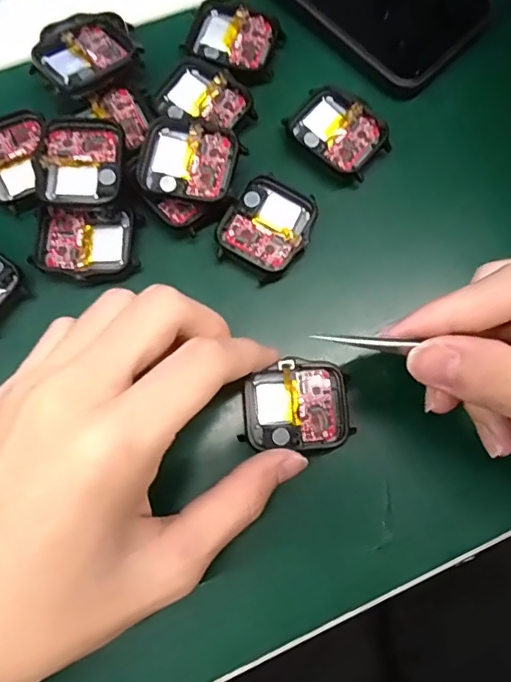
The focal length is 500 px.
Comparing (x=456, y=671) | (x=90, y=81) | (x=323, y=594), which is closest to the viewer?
(x=323, y=594)

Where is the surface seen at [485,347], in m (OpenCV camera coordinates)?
(0.075, 0.002, 0.162)

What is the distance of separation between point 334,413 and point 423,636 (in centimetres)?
24.9

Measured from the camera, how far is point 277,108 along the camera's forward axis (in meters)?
0.250

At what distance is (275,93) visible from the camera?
9.88 inches

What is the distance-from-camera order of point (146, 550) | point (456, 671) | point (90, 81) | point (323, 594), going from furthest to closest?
1. point (456, 671)
2. point (90, 81)
3. point (323, 594)
4. point (146, 550)

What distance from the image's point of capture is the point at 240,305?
0.243 meters

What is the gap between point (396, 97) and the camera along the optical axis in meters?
0.258

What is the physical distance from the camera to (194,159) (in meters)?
0.225

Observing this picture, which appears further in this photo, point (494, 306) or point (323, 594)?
point (323, 594)

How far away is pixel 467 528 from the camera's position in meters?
0.216

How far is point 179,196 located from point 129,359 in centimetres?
9.1

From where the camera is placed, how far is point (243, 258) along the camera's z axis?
22.4 cm

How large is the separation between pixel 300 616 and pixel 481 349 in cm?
12.9

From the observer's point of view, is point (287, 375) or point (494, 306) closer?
point (494, 306)

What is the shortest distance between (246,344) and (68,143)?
126mm

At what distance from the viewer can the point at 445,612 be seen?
35.8 cm

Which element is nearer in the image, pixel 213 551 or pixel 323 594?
pixel 213 551

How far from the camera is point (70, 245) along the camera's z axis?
223 millimetres

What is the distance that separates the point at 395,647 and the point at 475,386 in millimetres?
287

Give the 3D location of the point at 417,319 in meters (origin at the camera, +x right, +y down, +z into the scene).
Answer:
(0.057, -0.007, 0.175)

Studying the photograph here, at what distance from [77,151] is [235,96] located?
0.081 metres

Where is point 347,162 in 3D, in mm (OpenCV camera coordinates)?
(44, -86, 239)
